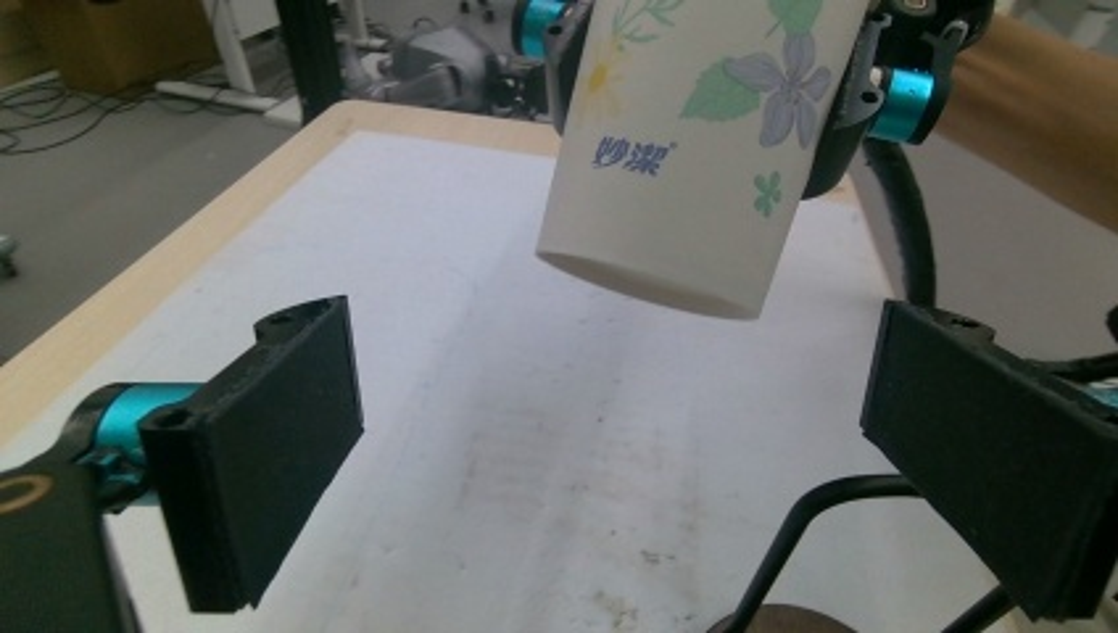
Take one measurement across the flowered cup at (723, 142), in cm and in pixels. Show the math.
Actual size ~ 5.3 cm
Opposite edges: (573, 104), (811, 164)
Apparent size = sqrt((811 - 573)**2 + (164 - 104)**2) = 245 px
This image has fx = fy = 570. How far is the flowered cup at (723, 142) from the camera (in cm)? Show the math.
Depth = focal length * actual size / apparent size = 570 * 5.3 / 245 = 12.3 cm
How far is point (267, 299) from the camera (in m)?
0.394
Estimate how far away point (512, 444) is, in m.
0.317
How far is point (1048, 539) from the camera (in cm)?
6.5
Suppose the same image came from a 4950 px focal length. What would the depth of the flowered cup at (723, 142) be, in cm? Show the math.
Depth = focal length * actual size / apparent size = 4950 * 5.3 / 245 = 107.1 cm
